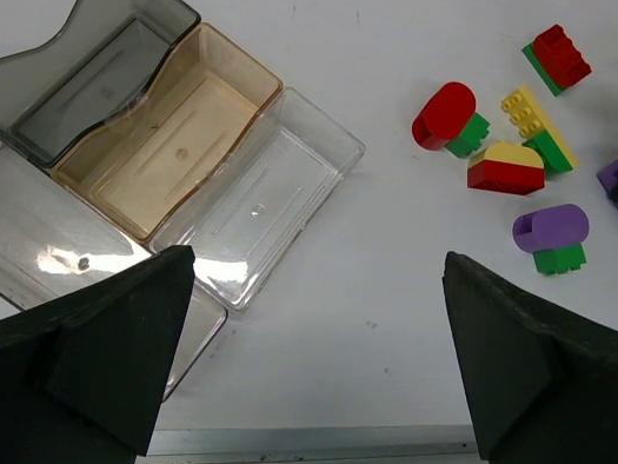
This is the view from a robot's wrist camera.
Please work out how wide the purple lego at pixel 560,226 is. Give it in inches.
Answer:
About 1.5 in, judging by the image.
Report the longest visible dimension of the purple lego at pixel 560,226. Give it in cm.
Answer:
My estimate is 7.0 cm.
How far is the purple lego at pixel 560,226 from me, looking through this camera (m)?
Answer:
About 0.426 m.
